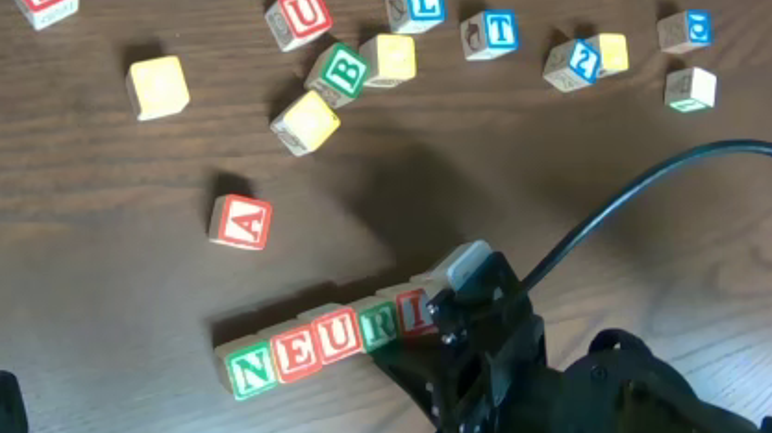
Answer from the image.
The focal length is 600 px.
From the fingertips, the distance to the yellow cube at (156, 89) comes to 30.1 cm.
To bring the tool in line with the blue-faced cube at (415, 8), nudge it right.
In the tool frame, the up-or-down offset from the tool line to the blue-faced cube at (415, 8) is 0.2 cm up.
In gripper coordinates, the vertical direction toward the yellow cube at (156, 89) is down.
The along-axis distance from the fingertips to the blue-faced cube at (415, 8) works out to 38.1 cm.
